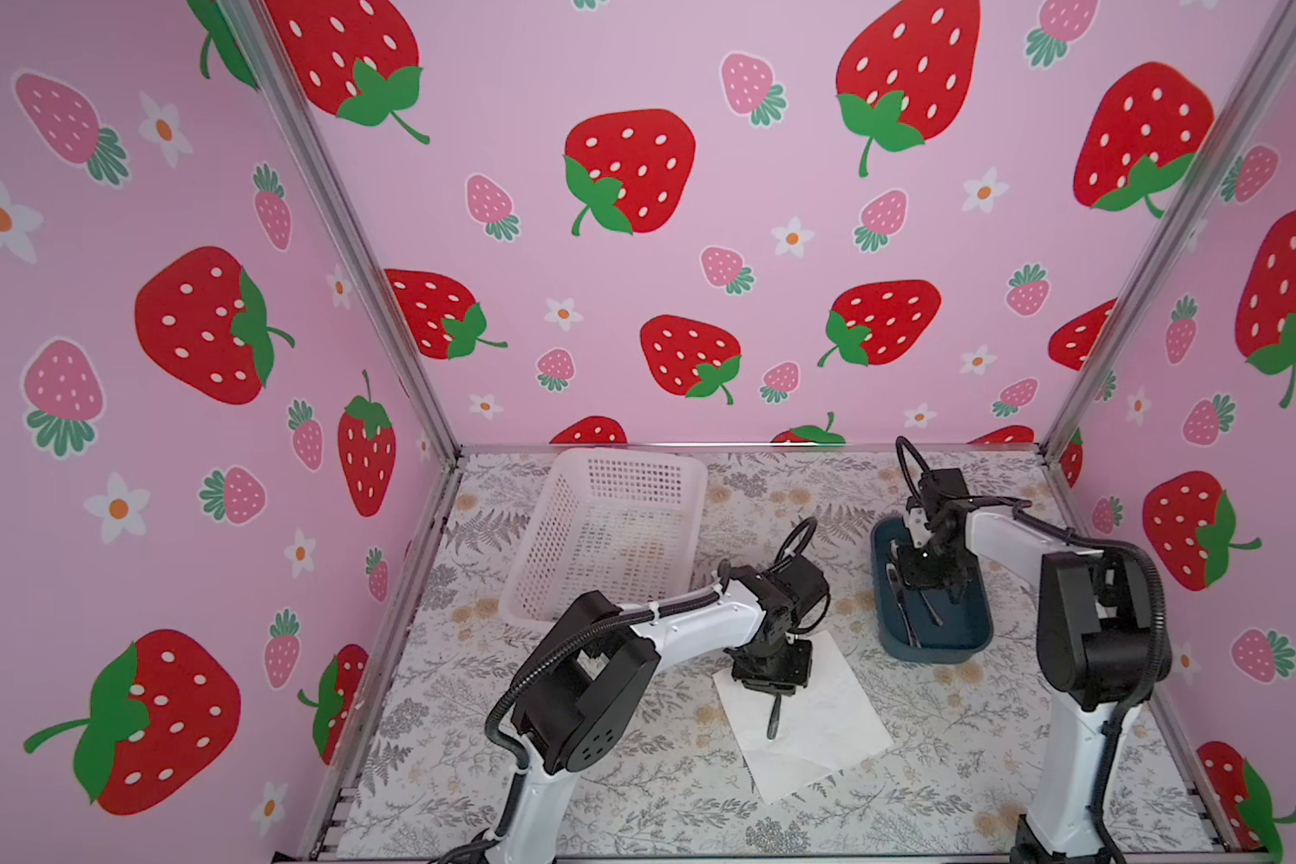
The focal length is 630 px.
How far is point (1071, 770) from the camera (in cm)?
60.7
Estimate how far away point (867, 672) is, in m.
0.95
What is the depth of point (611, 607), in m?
0.55
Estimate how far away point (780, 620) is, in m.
0.71
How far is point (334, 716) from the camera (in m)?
0.92
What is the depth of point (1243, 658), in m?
0.82
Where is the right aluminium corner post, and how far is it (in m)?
(1139, 326), 1.036 m
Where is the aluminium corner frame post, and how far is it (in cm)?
(442, 403), 119.4 cm
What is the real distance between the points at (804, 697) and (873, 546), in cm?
26.9
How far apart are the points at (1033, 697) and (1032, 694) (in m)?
0.006
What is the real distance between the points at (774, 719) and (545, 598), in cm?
40.2
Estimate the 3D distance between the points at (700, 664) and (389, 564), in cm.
55.4
